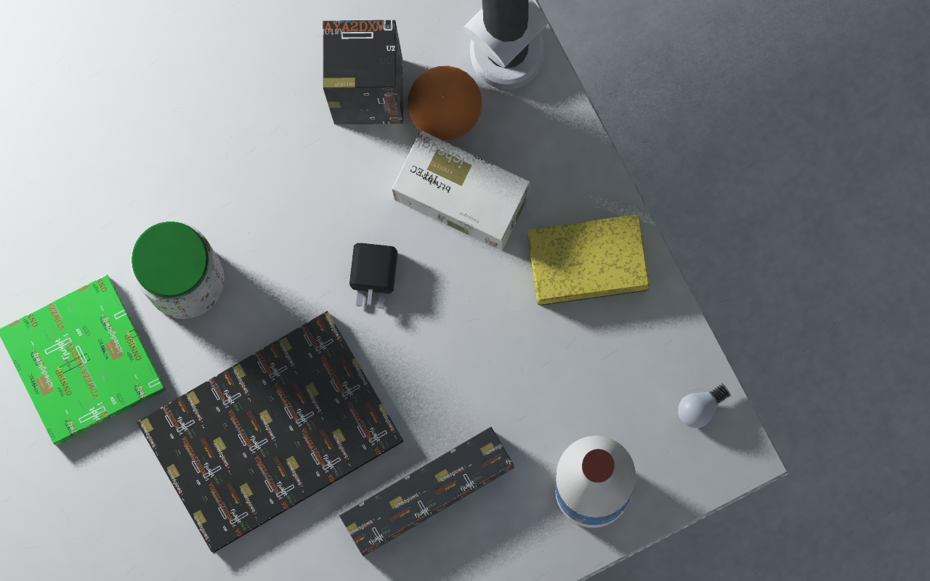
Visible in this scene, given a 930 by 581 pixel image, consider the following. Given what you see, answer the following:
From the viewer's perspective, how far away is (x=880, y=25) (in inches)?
165.47

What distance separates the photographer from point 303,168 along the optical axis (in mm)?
3530

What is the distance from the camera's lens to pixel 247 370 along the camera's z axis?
3485 millimetres

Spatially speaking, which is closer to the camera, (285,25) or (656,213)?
(285,25)

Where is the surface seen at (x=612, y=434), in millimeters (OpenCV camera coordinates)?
(149, 146, 3487)

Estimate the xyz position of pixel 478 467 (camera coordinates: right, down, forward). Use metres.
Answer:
(0.013, 0.177, 3.447)

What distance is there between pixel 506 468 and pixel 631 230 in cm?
27.2

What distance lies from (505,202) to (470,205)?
35mm

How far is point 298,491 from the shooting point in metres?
3.467

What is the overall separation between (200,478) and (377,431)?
185mm

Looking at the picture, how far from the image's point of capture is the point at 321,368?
348.4 centimetres

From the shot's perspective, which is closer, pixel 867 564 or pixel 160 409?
pixel 160 409

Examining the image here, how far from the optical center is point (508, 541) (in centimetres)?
347.5

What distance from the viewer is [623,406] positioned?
349.1 centimetres

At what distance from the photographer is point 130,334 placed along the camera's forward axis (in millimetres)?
3490

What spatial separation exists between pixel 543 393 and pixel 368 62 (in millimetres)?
398
